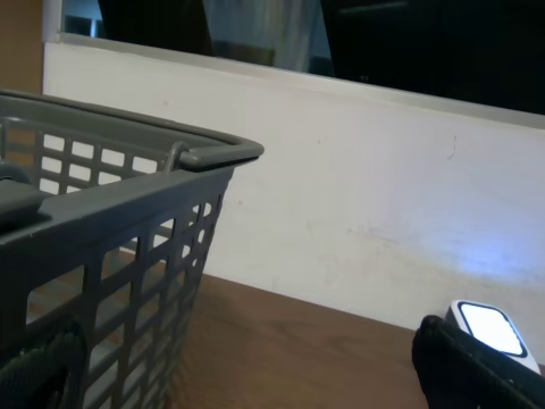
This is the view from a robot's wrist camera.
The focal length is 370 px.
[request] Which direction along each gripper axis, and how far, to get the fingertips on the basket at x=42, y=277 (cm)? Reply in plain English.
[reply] Relative to the gripper's fingertips, the basket is positioned 4.8 cm left, 1.8 cm up and 0.0 cm back.
